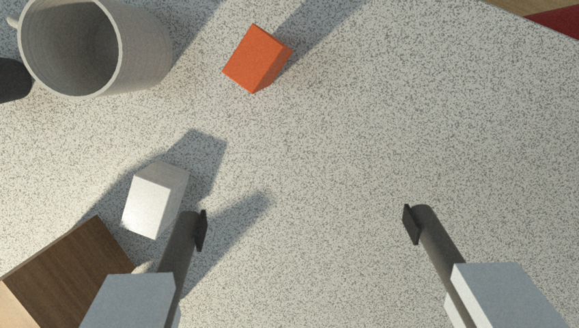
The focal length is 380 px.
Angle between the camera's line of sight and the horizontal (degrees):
74
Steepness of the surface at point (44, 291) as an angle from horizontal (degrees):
90
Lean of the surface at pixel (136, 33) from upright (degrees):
0
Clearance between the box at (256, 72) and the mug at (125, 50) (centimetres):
8.5
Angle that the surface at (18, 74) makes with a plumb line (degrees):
5
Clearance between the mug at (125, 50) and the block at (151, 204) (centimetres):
8.1
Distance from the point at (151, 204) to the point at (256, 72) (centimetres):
19.3
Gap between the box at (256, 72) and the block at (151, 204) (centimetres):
13.9
